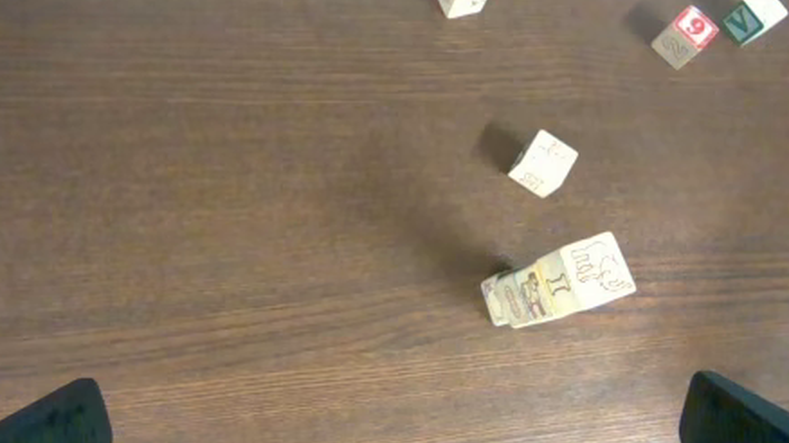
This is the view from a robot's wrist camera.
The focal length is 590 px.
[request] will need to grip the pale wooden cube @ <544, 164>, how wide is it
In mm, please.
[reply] 32 millimetres.
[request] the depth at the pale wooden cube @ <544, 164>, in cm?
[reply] 39.1 centimetres.
